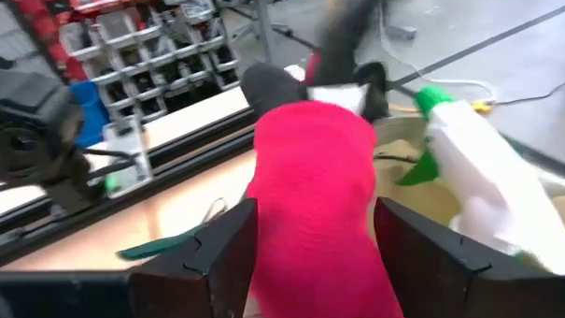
Would the spot at pixel (x=48, y=36) be more than 4.3 m from the camera in this shot? Answer: No.
closer to camera: the red-black gloves at pixel (x=311, y=203) or the spot at pixel (x=543, y=7)? Answer: The red-black gloves at pixel (x=311, y=203).
Which is nearer to us in this shot, the spot at pixel (x=93, y=8) or the green-and-white spray bottle at pixel (x=471, y=190)? Answer: The green-and-white spray bottle at pixel (x=471, y=190).
Looking at this photo, what's the depth of the spot at pixel (x=235, y=272)? Answer: 0.08 m.
Would the spot at pixel (x=417, y=259) be more than 0.04 m from the camera in this shot? Answer: Yes.
Estimate depth: the spot at pixel (x=402, y=55). Answer: 2.36 m.
